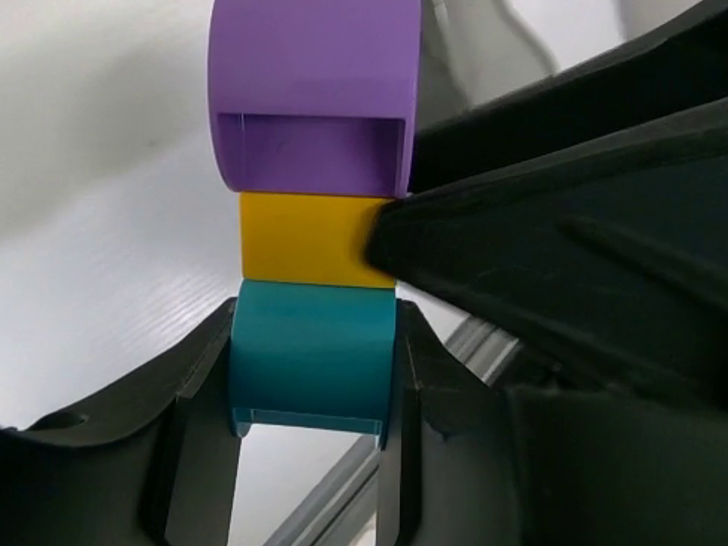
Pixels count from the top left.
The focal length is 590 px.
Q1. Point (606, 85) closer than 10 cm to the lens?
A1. no

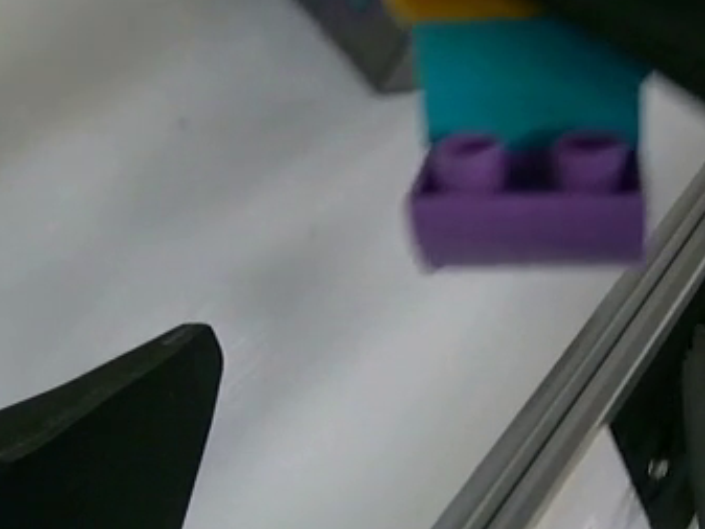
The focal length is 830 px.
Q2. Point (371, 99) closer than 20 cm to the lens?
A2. no

